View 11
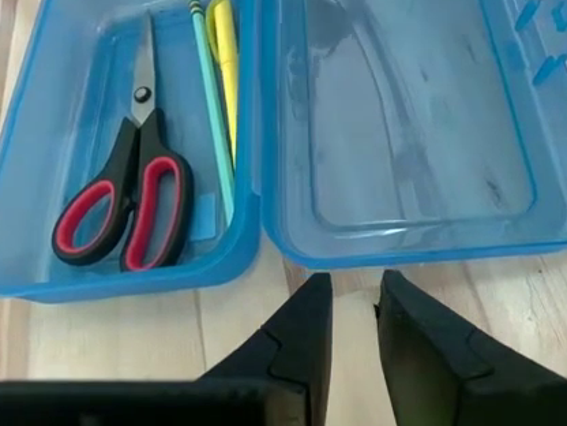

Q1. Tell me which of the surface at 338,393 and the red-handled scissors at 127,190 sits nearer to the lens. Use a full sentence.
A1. Comparing how far the surface at 338,393 and the red-handled scissors at 127,190 are from the camera, the nearer is the surface at 338,393.

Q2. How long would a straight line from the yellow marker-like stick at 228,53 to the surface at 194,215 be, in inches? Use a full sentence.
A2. The vector from the yellow marker-like stick at 228,53 to the surface at 194,215 has a length of 3.9 inches.

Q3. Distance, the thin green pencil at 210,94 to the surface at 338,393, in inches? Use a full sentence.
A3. The real-world distance between the thin green pencil at 210,94 and the surface at 338,393 is approximately 6.7 inches.

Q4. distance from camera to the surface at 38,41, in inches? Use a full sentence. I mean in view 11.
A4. The camera depth at the surface at 38,41 is 10.6 inches.

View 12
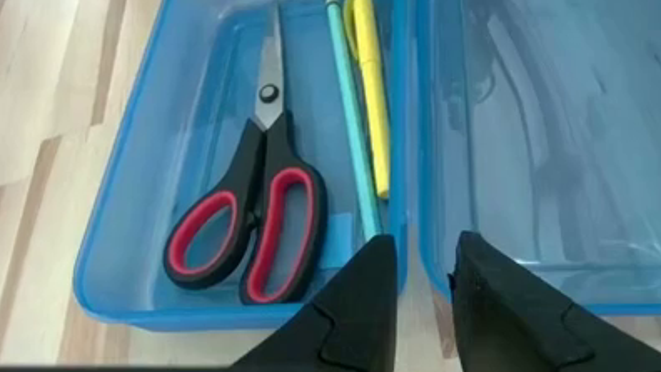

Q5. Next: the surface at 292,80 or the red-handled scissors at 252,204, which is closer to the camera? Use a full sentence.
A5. Between the surface at 292,80 and the red-handled scissors at 252,204, the lens is nearest to the red-handled scissors at 252,204.

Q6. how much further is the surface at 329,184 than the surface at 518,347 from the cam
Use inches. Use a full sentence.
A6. The offset in depth of the surface at 329,184 relative to the surface at 518,347 is 7.2 inches.

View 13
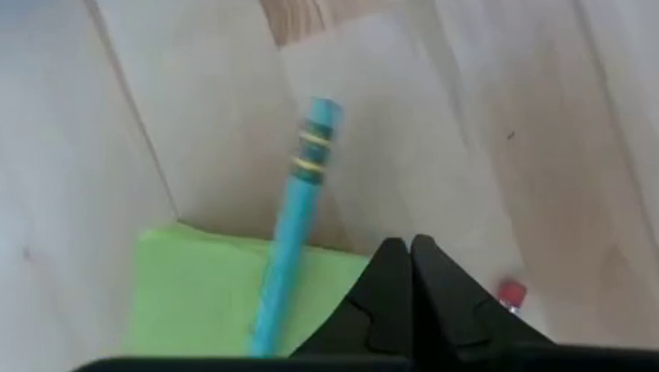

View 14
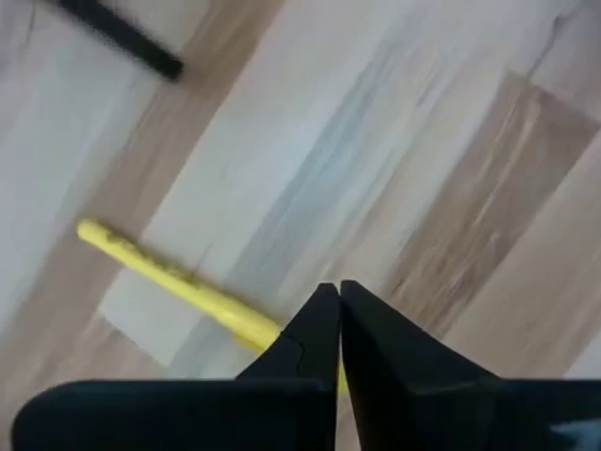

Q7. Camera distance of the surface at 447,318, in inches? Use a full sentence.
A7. In camera coordinates, the surface at 447,318 has a depth of 6.6 inches.

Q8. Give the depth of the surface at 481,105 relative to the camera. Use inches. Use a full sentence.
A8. From the lens, the surface at 481,105 is about 6.5 inches away.

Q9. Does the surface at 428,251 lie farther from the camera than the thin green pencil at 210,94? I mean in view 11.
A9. no

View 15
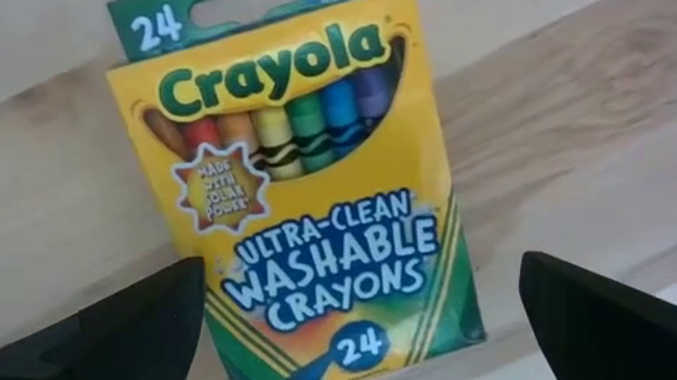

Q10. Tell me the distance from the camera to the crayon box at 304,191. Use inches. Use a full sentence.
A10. The depth of the crayon box at 304,191 is 4.3 inches.

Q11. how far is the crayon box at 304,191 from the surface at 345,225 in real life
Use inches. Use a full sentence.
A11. The straight-line distance between the surface at 345,225 and the crayon box at 304,191 is 0.5 inches.

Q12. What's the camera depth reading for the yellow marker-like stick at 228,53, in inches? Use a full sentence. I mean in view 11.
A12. The yellow marker-like stick at 228,53 appears at a camera distance of 10.2 inches.

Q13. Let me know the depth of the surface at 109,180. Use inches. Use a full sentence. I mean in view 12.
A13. Relative to the camera, the surface at 109,180 sits at a depth of 9.8 inches.

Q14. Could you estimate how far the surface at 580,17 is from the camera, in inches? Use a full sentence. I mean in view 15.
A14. The distance between the lens and the surface at 580,17 is 5.7 inches.

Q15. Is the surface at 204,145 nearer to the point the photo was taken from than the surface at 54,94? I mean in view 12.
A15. yes

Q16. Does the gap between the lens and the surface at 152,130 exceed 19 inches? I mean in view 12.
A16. no

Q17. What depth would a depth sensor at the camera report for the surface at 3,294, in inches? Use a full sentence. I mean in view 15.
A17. Looking through the camera, the surface at 3,294 is about 5.3 inches away.

